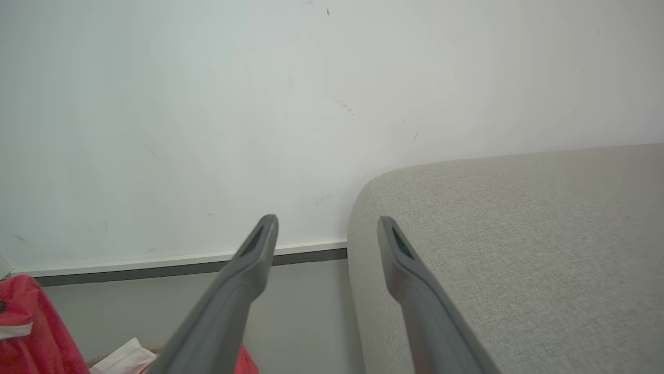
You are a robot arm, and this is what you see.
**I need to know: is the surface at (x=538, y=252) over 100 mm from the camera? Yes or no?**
yes

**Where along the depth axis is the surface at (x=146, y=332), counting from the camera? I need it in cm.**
Roughly 59.3 cm from the viewpoint.

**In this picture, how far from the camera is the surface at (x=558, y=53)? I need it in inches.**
The depth is 19.1 in.

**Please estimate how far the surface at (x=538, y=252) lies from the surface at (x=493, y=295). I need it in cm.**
It comes to 7.0 cm.

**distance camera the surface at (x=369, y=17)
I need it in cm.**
44.4 cm from the camera.

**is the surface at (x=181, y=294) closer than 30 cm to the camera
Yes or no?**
no

